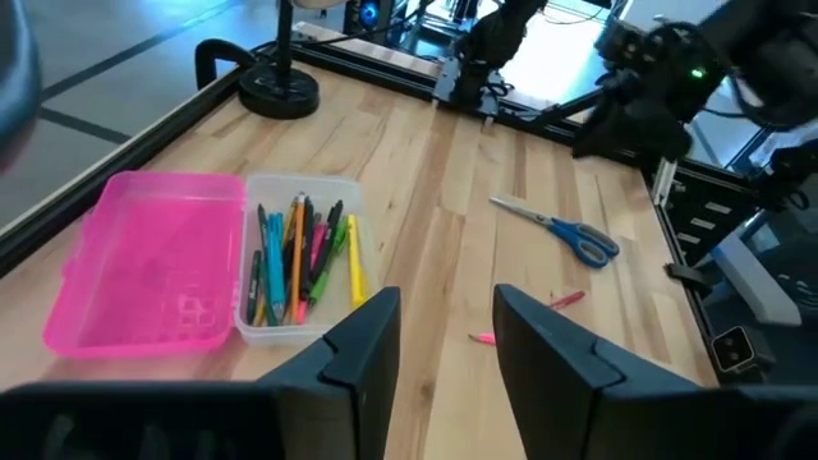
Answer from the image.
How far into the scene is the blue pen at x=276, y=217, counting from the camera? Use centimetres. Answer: 46.3 cm
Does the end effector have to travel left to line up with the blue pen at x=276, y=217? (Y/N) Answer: Y
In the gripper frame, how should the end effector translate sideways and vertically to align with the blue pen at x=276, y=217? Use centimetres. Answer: 16.2 cm to the left, 8.6 cm down
